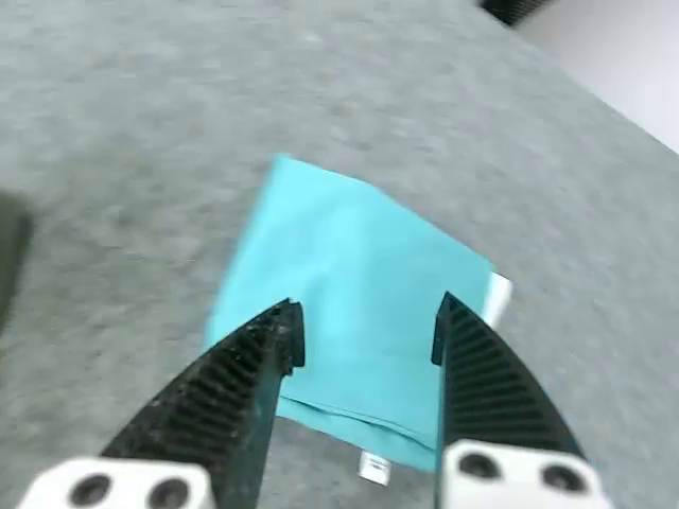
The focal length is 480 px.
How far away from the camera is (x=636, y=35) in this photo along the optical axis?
84.4 centimetres

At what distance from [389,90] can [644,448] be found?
1.252 ft

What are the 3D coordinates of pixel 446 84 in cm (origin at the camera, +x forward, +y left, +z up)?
(38.5, -8.9, 13.0)

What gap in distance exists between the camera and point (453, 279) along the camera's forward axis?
313 millimetres

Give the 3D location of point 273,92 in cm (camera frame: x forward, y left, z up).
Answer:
(33.3, 4.2, 10.7)

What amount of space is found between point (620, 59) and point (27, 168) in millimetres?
937

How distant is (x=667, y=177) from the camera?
1.532 ft

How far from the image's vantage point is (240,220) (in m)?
0.315

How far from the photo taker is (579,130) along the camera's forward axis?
16.97 inches

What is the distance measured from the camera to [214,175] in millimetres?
313

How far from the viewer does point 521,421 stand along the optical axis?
0.090 meters

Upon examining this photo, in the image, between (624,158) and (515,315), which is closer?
(515,315)

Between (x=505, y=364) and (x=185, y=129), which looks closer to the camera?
(x=505, y=364)

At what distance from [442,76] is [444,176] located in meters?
0.080

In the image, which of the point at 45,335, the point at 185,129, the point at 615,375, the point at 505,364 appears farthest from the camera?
the point at 615,375

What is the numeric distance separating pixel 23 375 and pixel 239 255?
133mm

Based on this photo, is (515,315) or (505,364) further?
(515,315)

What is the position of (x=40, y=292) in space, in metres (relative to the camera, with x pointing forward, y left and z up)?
(0.272, 0.165, -0.025)

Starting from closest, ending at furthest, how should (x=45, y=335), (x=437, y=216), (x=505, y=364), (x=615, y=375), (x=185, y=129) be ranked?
(x=505, y=364) < (x=45, y=335) < (x=185, y=129) < (x=437, y=216) < (x=615, y=375)

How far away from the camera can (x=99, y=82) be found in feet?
0.967

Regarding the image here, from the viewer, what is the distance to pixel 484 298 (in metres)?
0.319

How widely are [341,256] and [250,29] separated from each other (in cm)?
17.2

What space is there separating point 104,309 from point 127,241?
42mm
